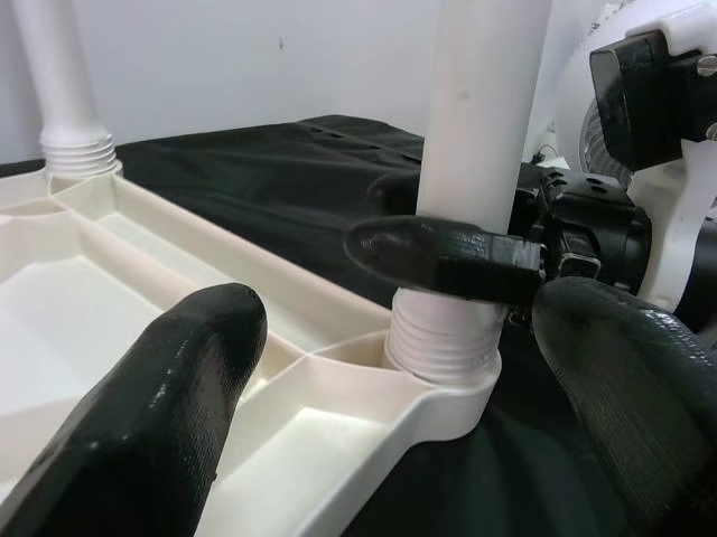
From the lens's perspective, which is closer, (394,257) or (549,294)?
(549,294)

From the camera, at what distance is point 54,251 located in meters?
0.320

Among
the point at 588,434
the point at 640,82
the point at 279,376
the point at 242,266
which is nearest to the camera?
the point at 588,434

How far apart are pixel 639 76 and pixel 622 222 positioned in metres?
0.044

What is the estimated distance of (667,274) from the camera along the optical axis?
5.62 inches

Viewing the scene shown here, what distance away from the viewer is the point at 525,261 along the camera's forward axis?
147mm

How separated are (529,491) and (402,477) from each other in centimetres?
5.4

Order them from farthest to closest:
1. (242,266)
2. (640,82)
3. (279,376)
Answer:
(242,266) > (279,376) > (640,82)

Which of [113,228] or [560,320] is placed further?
[113,228]

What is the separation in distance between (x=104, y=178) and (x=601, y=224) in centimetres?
33.4

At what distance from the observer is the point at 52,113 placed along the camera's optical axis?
0.310m

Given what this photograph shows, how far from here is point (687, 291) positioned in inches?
6.02

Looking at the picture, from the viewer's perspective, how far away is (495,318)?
7.09 inches

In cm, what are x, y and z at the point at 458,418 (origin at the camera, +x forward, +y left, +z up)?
(19.9, -4.2, -6.6)

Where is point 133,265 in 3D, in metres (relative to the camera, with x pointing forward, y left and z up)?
(0.295, 0.149, 0.001)

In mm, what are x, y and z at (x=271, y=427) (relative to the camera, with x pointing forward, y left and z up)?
(188, 38, -66)

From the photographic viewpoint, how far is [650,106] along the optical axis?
0.131m

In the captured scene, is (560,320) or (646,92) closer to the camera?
(560,320)

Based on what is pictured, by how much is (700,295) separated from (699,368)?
0.115m

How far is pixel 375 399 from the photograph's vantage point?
7.68 inches

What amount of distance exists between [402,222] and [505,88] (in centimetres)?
5.3

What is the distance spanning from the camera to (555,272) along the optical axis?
0.484 feet
